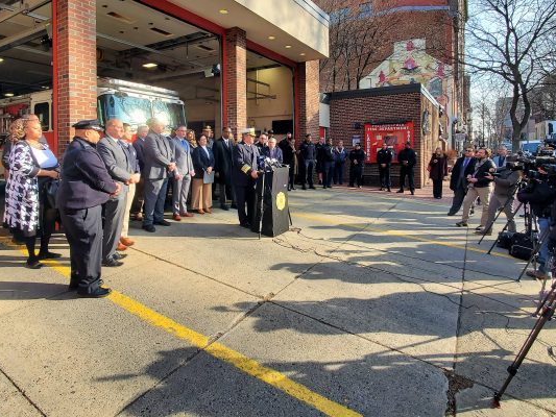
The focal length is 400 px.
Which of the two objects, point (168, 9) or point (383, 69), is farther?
point (383, 69)

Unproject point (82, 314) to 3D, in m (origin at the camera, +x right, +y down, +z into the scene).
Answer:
(-1.81, 0.99, 3.95)

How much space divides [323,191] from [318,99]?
15.2ft

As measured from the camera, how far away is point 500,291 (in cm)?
479

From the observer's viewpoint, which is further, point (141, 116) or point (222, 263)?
point (141, 116)

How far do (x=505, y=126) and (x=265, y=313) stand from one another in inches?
2925

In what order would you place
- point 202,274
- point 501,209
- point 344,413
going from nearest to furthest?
1. point 344,413
2. point 202,274
3. point 501,209

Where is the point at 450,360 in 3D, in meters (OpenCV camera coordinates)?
(1.43, 1.26, 3.24)

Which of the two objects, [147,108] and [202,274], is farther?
[147,108]

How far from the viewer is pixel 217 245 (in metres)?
6.26

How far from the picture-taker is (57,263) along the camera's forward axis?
5.39 metres

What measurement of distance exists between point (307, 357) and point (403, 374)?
758mm

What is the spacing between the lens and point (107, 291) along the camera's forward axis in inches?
171

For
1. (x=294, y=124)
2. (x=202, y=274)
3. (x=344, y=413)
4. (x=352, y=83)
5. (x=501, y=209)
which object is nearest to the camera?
(x=344, y=413)

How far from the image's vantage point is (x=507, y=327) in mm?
3824

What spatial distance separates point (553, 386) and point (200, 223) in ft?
19.9

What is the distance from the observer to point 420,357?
10.8ft

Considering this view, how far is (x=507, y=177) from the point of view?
7276mm

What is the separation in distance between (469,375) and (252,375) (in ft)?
5.51

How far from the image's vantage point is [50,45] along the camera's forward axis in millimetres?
9652

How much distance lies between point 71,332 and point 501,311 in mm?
4217

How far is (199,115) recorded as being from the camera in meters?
20.4

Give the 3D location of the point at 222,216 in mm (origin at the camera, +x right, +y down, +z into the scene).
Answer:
(-1124, 161, 8478)
